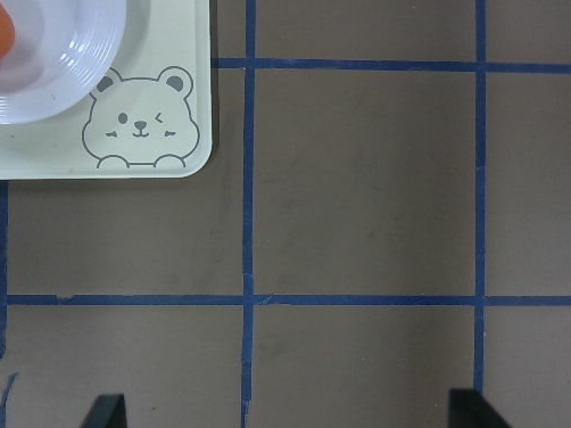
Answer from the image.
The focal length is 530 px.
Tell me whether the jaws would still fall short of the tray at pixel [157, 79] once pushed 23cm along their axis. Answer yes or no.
Yes.

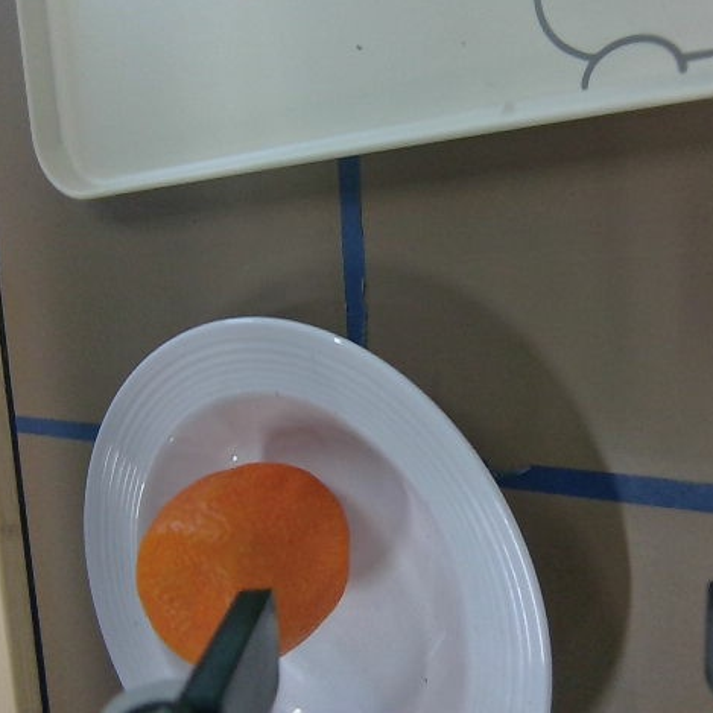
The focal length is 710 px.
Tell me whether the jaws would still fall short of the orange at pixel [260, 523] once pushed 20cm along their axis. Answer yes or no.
No.

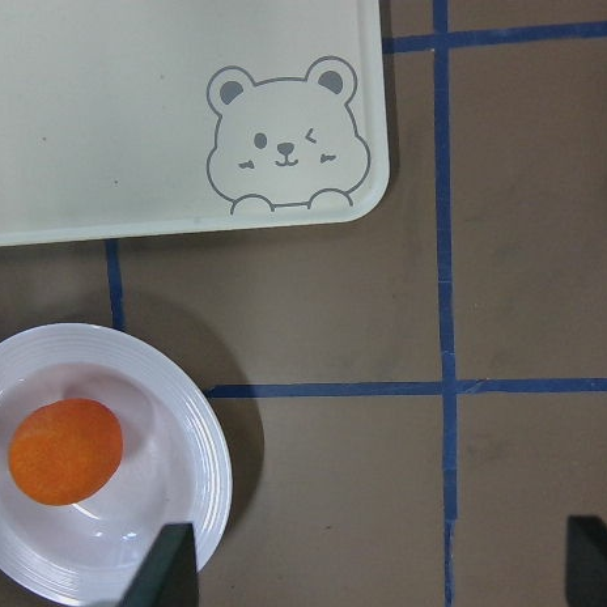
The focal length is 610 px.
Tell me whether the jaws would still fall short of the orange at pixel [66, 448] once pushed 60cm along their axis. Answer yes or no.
No.

